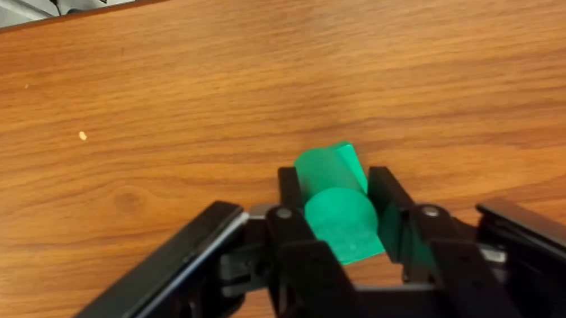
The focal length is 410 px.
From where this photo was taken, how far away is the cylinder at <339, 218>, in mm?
151 mm

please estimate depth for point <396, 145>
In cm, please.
24.1 cm

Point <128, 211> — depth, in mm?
261 mm

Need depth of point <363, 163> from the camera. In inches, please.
9.6 in

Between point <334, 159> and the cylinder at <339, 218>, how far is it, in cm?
3.9 cm

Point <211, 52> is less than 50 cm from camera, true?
yes

